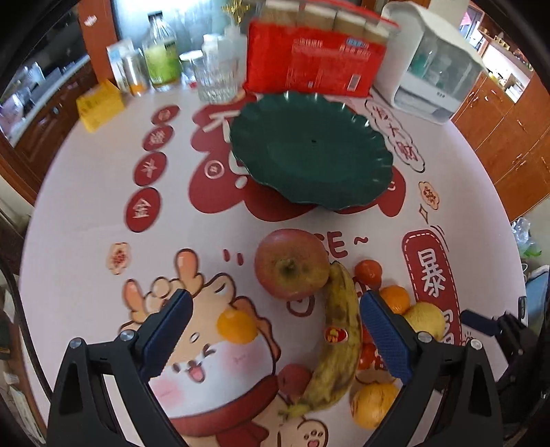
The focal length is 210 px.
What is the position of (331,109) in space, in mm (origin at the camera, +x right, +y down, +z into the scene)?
(100, -213, 312)

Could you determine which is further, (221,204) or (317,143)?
(317,143)

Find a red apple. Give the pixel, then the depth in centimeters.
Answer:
[292, 264], 16.3 centimeters

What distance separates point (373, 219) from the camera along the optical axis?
251 mm

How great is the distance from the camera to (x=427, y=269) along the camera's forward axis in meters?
0.231

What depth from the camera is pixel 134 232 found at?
21.3 centimetres

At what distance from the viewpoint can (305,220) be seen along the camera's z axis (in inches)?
9.45

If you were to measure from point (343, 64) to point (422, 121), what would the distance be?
28.5 centimetres

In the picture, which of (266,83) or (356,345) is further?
(266,83)

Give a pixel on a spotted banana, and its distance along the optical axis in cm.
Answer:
(339, 335), 15.9 cm

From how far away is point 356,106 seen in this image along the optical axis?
0.364 metres

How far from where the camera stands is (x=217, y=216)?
0.760 ft

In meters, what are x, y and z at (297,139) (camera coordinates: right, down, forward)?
(0.035, -0.136, 0.284)

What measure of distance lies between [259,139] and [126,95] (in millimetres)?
396

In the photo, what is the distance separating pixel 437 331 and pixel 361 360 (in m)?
0.082

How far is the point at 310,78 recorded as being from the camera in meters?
0.315

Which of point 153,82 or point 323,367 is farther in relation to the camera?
point 153,82

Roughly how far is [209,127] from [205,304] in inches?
10.16

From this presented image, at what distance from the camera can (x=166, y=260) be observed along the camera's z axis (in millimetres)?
206
